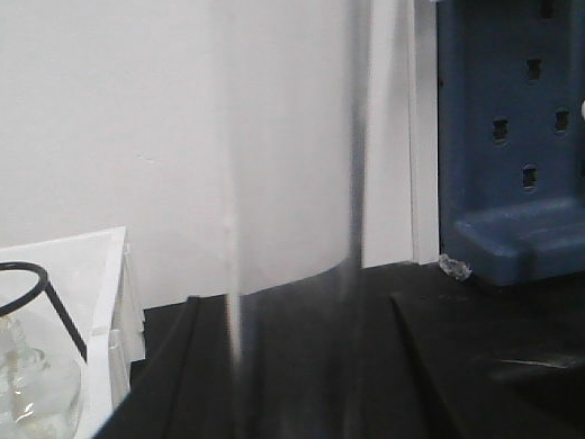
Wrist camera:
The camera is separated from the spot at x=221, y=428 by 80 mm.
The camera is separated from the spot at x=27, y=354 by 385 mm.
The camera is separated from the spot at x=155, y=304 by 584 mm.
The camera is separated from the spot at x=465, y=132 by 558 mm.
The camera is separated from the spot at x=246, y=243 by 89 mm.
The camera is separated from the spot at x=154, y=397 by 83 mm.
